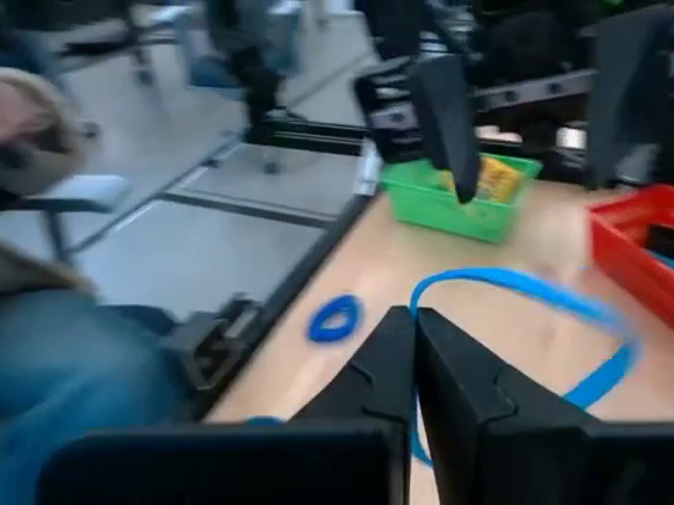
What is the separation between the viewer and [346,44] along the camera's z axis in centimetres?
435.5

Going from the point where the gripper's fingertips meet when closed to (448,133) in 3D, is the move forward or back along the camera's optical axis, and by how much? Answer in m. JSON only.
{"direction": "forward", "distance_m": 0.082}

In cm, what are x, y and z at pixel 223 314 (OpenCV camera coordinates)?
(-9.2, 5.1, 38.3)

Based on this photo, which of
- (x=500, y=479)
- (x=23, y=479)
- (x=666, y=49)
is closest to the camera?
(x=500, y=479)

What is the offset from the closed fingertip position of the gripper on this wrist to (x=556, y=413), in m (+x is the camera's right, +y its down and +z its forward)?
(0.009, 0.003, -0.051)

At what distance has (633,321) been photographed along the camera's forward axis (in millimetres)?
378

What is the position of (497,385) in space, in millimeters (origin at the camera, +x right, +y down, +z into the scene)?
(24, 20, 65)

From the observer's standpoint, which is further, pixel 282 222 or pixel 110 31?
pixel 110 31

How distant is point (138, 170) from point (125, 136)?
2.098ft

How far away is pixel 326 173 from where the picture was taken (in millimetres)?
2511

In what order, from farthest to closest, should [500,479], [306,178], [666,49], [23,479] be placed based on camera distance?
[306,178] > [23,479] > [666,49] > [500,479]

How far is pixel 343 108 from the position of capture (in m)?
3.17

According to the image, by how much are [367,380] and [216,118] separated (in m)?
3.57

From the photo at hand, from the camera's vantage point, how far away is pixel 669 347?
0.35m

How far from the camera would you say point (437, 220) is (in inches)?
20.20

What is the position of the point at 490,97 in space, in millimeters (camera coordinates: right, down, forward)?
(77, -78, 222)

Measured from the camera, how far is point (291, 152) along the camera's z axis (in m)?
2.78

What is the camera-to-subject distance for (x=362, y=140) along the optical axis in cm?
69.1

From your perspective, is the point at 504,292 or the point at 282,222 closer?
the point at 504,292

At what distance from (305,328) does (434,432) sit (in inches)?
13.49

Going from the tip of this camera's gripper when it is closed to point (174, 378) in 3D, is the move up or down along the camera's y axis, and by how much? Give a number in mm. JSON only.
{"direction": "down", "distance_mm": 77}

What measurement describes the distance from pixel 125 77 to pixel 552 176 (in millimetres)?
4297

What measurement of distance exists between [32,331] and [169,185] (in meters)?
2.12

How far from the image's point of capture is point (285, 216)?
218.6cm

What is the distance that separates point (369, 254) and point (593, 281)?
8.96 inches

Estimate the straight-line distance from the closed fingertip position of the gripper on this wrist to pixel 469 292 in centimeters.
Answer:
34.4

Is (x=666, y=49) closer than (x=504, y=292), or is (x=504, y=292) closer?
(x=666, y=49)
